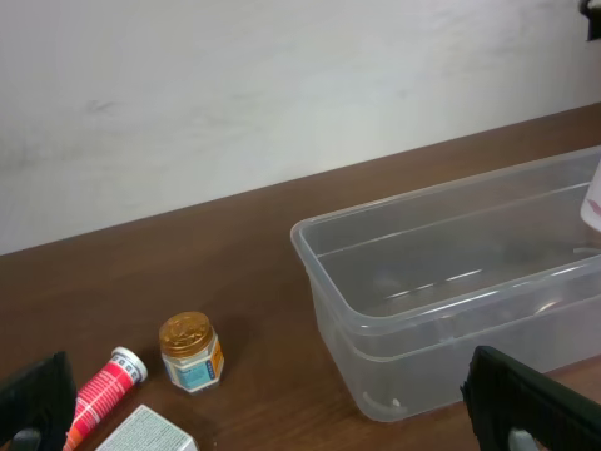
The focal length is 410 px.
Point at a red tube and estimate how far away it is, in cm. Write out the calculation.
Location: (124, 371)
Edges: (84, 386), (109, 411)
Size in pixels = sqrt((109 - 84)^2 + (411 - 386)^2) = 35 px
True size ≈ 2.5 cm
Depth = focal length * true size / size in pixels = 410 * 2.5 / 35 = 29.3 cm
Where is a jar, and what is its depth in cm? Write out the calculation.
Location: (188, 337)
Edges: (179, 315), (203, 388)
Size in pixels = sqrt((203 - 179)^2 + (388 - 315)^2) = 77 px
True size ≈ 5.9 cm
Depth = focal length * true size / size in pixels = 410 * 5.9 / 77 = 31.4 cm
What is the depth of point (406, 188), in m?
0.574
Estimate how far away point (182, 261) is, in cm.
49.2
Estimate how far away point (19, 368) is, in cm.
36.9
